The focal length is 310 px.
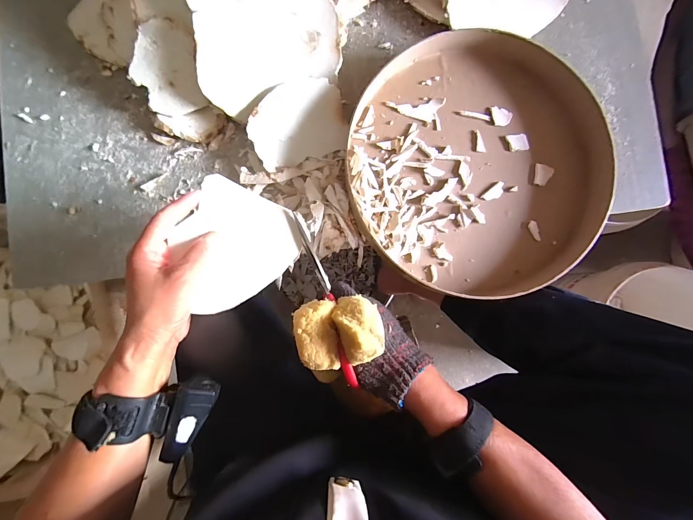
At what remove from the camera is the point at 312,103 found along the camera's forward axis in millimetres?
367

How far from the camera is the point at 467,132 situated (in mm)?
386

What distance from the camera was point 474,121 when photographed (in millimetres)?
386

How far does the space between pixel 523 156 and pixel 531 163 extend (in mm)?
14

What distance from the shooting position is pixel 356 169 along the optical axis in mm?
370

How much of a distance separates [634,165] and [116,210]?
2.135ft

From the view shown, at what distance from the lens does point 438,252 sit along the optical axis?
37.3 centimetres

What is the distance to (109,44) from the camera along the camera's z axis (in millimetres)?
367

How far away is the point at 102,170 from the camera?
0.38 m

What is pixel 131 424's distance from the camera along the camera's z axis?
24.5 cm

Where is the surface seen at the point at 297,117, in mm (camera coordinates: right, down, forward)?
(-59, -169, 367)

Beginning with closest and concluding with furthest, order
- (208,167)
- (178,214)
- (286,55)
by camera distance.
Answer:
(178,214) → (286,55) → (208,167)

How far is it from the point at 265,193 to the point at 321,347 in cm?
21.0

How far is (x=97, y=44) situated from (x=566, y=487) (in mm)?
659

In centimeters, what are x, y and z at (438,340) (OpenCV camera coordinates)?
(26.8, 23.6, 90.4)

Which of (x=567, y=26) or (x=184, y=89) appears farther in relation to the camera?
(x=567, y=26)

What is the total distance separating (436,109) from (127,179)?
389 millimetres

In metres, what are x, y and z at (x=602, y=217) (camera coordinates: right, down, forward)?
(0.293, -0.048, 0.354)

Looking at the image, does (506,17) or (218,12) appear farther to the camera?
(506,17)

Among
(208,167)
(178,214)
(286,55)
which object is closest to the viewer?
(178,214)

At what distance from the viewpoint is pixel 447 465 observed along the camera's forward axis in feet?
0.85

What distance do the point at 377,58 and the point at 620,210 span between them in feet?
1.23

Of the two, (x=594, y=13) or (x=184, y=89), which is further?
(x=594, y=13)
